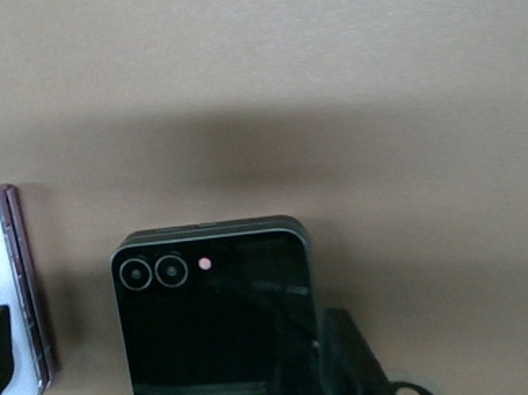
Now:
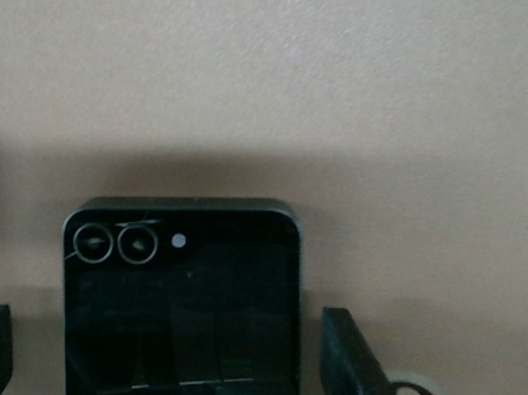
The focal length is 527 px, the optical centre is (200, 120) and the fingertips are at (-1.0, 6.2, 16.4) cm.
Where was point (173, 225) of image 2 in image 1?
[198, 251]
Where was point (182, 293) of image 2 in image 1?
[214, 306]
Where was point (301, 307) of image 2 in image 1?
[315, 306]
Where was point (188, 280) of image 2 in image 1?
[218, 295]
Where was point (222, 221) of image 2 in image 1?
[238, 243]
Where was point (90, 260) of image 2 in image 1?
[135, 288]
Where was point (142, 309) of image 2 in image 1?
[184, 322]
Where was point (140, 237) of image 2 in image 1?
[172, 265]
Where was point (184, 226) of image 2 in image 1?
[207, 251]
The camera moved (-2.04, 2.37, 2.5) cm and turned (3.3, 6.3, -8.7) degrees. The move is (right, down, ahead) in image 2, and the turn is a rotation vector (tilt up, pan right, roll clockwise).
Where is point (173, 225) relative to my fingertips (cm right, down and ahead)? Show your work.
Match in image 1: (198, 251)
Lens distortion: small
Corrected for the turn = (198, 251) rotated by (-3.3, -6.3, 8.7) degrees = (117, 279)
Shift in x = 117 − 173 = -56 px
Pixels from centre = 117 − 200 = -83 px
Depth = (focal length × move right − pixels from centre × move ahead) / shift = (527 × (-2.04) − (-83) × 2.5) / (-56) = (-1075.08 − (-207.5)) / (-56) = -867.58 / (-56) = 15.5 cm
Right of the camera = (x − centre x) × depth / focal length = (173 − 200) × 15.5 / 527 = -0.8 cm
Down from the camera = (y − centre y) × depth / focal length = (225 − 120) × 15.5 / 527 = 3.1 cm
From the fingertips = (right, down, depth) − fingertips = (-0.8, 3.1, 15.5) − (-1.0, 6.2, 16.4) = (0.2, -3.1, -0.9) cm
If I closed now, would that point be between the fingertips? no
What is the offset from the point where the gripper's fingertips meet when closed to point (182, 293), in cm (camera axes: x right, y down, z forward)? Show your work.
Match in image 1: (214, 306)
Lens distortion: small
Corrected for the turn = (214, 306) rotated by (-3.3, -6.3, 8.7) degrees = (124, 338)
Shift in x = 124 − 182 = -58 px
Pixels from centre = 124 − 200 = -76 px
Depth = (focal length × move right − pixels from centre × move ahead) / shift = (527 × (-2.04) − (-76) × 2.5) / (-58) = (-1075.08 − (-190)) / (-58) = -885.08 / (-58) = 15.3 cm
Right of the camera = (x − centre x) × depth / focal length = (182 − 200) × 15.3 / 527 = -0.5 cm
Down from the camera = (y − centre y) × depth / focal length = (293 − 120) × 15.3 / 527 = 5.0 cm
From the fingertips = (right, down, depth) − fingertips = (-0.5, 5.0, 15.3) − (-1.0, 6.2, 16.4) = (0.5, -1.2, -1.1) cm
If I closed now, would that point be between the fingertips? maybe
